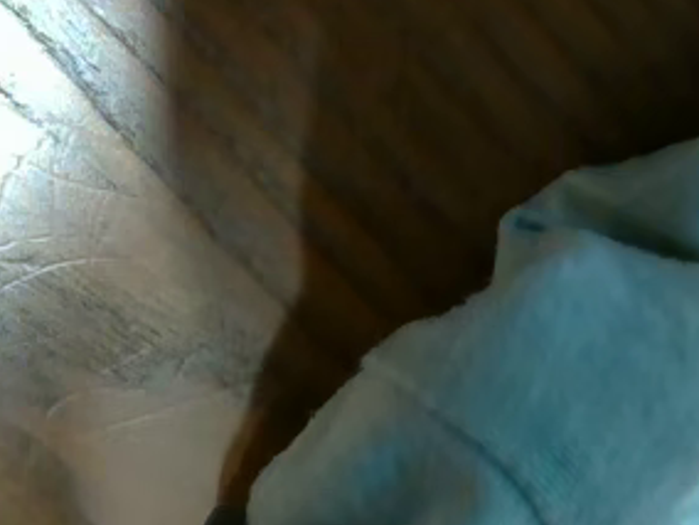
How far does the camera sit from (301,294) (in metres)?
0.121

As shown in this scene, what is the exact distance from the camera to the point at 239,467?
0.138m

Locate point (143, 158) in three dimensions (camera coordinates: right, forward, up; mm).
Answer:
(-28, 106, 14)

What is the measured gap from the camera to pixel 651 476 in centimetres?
9.6

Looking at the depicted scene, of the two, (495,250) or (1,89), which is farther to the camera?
(495,250)

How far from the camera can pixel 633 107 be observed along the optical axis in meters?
0.113

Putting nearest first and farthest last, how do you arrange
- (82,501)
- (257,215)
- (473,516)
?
(473,516) < (257,215) < (82,501)

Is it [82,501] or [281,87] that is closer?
[281,87]

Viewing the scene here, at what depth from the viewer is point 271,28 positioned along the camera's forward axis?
10.0cm

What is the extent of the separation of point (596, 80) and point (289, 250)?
0.157 ft

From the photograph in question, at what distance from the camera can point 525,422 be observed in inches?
3.73

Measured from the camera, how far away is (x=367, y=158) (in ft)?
0.365

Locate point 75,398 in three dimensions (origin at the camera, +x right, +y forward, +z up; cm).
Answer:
(-4.4, 12.5, -2.2)

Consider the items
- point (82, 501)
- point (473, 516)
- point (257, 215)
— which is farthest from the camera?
point (82, 501)

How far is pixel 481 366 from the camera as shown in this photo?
0.095 meters

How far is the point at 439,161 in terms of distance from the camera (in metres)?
0.113

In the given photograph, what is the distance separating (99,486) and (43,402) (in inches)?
0.81

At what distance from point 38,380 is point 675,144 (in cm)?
10.1

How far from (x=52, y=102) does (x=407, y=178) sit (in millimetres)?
49

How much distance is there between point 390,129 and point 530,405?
1.60 inches

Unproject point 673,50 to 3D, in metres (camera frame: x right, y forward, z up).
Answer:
(0.042, 0.110, 0.028)
